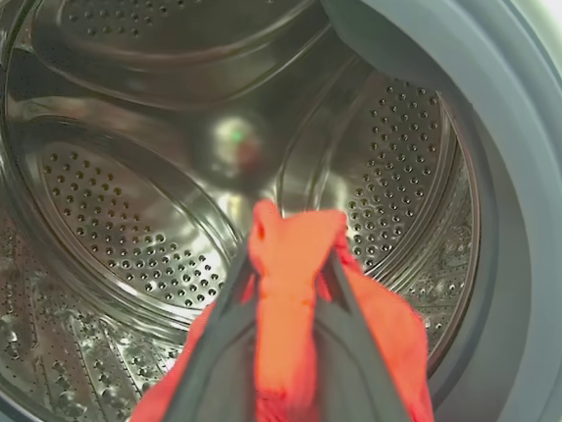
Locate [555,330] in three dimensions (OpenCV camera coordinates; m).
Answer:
(0.099, 0.043, 0.171)

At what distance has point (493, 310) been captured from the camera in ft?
0.617

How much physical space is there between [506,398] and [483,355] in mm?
18

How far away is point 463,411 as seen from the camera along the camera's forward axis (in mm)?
204

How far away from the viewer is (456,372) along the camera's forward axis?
212 millimetres

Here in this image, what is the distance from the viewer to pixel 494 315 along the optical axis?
0.612 feet

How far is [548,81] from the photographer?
0.135 metres

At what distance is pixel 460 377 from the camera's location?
20.9 cm

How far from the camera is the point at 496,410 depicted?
18.9 cm

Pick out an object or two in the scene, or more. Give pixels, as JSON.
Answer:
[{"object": "steel drum", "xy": [128, 143]}]

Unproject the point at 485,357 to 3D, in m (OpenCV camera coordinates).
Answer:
(0.083, 0.059, 0.192)

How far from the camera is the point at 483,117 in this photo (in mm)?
148
